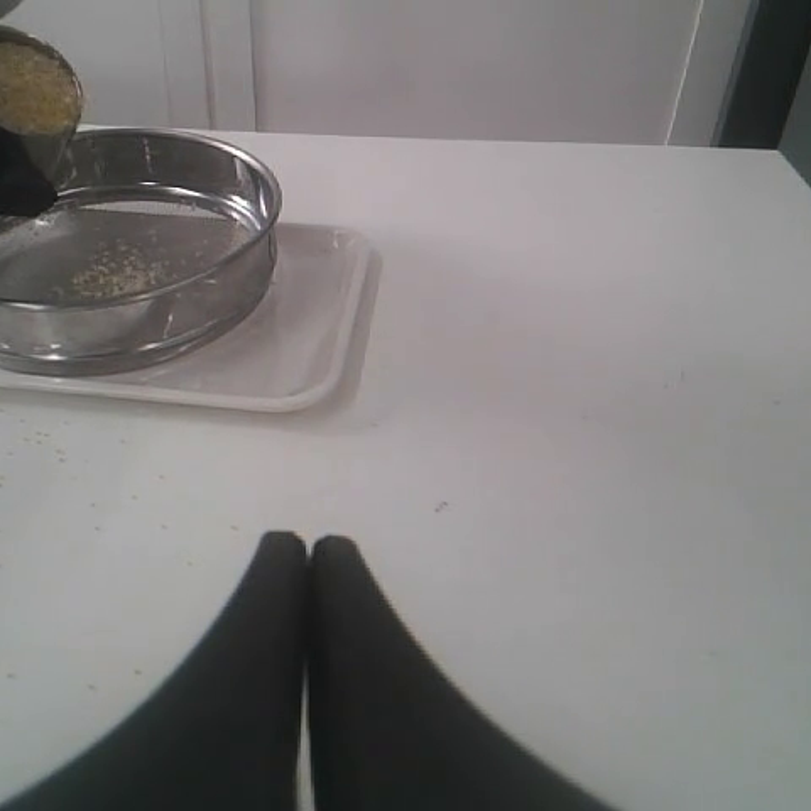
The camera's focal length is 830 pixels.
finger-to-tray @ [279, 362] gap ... 13.2 inches
